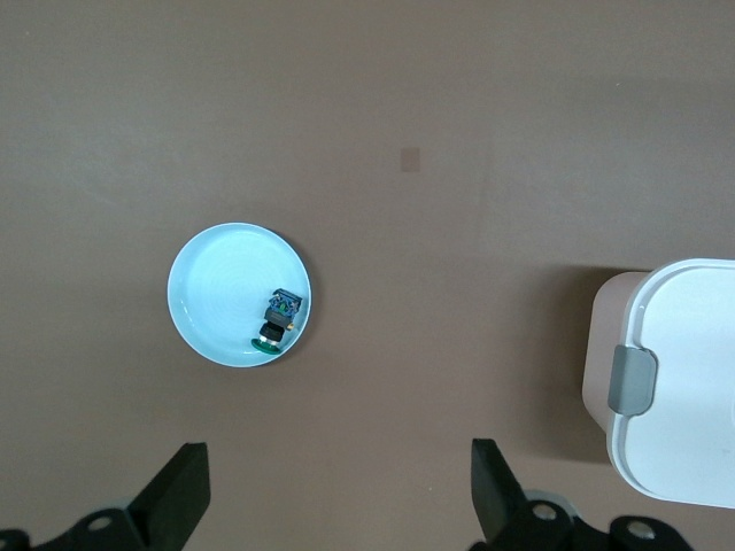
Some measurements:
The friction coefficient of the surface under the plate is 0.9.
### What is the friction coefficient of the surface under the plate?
The friction coefficient of that surface is 0.9.

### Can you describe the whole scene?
A round light blue plate sits on a plain brownish-grey surface, with a small dark blue, black and green object resting near its lower right edge. On the right is a pale container with a white lid and a grey latch, partly cut off by the frame. Two black gripper fingers reach in from the bottom.

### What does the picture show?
It shows a view from above of a light blue plate holding a small dark component, with a white-lidded container to the right and black gripper fingers at the bottom.

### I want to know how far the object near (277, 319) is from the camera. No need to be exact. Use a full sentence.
The z-distance from the camera to the object near (277, 319) is 54 cm.

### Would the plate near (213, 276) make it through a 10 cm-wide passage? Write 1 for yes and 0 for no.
0

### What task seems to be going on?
The gripper seems to be either picking up the small object on the plate or placing it there.

